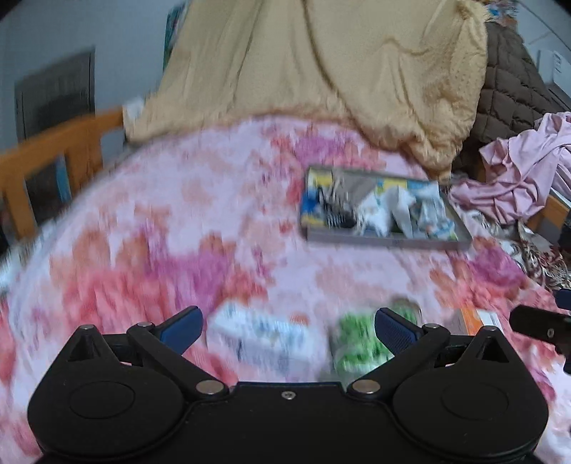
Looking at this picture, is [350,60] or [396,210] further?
[350,60]

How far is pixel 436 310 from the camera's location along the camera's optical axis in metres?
0.356

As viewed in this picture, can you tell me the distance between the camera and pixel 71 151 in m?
0.405

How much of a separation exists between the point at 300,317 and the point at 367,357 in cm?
10.8

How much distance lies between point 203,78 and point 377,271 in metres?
0.895

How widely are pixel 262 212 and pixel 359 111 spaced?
18.37 inches

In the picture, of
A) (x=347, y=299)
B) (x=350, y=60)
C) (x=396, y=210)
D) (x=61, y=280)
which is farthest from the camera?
(x=350, y=60)

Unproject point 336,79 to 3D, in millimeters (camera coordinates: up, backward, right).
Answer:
(553, -754, 159)

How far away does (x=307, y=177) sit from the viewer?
0.609 meters

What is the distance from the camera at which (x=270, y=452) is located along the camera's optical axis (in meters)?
0.040

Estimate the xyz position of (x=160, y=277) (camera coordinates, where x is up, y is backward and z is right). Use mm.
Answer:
(-38, -302, -159)

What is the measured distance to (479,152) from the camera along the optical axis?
2.093 feet

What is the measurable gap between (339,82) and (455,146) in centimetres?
42.8

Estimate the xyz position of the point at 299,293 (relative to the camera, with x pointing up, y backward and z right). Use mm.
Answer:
(-66, -370, 16)

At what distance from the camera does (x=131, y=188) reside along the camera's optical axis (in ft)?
1.189

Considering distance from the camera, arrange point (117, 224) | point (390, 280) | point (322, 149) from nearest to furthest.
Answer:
point (117, 224), point (390, 280), point (322, 149)

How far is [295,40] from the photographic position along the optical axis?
75.6cm

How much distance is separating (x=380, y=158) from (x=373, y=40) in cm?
55.9

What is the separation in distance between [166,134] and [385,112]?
0.641 metres

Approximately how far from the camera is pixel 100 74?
0.967 m

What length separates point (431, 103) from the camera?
713 mm

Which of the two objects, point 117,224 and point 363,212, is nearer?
point 117,224

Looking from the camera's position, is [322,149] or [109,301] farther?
[322,149]
